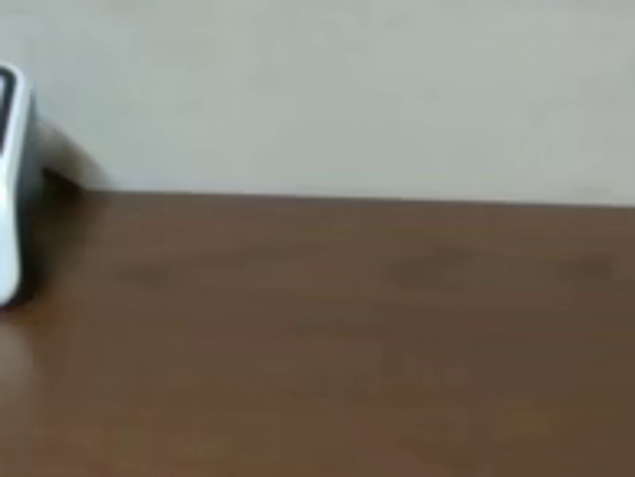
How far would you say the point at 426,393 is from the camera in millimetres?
441

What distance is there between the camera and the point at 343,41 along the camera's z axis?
1.907ft

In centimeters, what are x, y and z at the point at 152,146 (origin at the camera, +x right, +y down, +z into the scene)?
(-9.5, -5.2, 61.7)

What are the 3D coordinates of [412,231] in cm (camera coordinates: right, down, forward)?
(5.1, -0.2, 58.1)

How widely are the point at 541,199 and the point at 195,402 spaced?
265 millimetres

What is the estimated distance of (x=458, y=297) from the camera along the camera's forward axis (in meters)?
0.515

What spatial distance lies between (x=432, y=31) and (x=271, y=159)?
0.377 feet

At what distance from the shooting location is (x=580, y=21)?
0.565 m

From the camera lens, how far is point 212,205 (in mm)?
613

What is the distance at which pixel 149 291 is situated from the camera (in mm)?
521

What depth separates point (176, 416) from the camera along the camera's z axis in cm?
42.4

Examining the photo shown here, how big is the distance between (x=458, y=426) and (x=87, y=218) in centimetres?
27.0

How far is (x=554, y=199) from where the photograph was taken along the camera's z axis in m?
0.610

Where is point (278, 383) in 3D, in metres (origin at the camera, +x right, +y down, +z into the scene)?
(-0.017, 0.062, 0.447)

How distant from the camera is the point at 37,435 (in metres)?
0.411

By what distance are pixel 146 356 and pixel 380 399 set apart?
0.106 m
